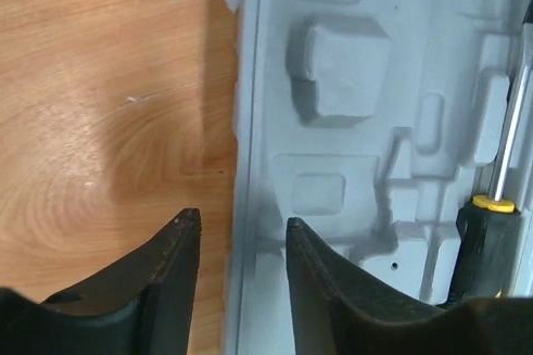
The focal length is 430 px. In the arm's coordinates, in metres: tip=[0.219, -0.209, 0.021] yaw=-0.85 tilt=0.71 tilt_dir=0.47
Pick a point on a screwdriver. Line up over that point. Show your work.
Screwdriver: at (489, 220)
Going straight down, the gripper lands at: (241, 222)
Offset right in the image: about 0.092 m
Offset up in the image: about 0.000 m
Image right, in the arm's axes = (cos(yaw), sin(yaw)) = (cos(-0.85), sin(-0.85)) = (0.660, -0.751)
Image up, in the arm's axes = (-sin(yaw), cos(yaw)) = (0.751, 0.660)
Move = offset right * image right + offset up * image up = 0.092 * (0.660, -0.751) + 0.000 * (0.751, 0.660) = (0.061, -0.069) m
New position = tip + move = (0.219, -0.209) + (0.061, -0.069) = (0.280, -0.278) m
Distance to move = sqrt(0.061^2 + (-0.069)^2) = 0.092 m
Already lined up (within 0.02 m)? 0.092 >= 0.02, so no
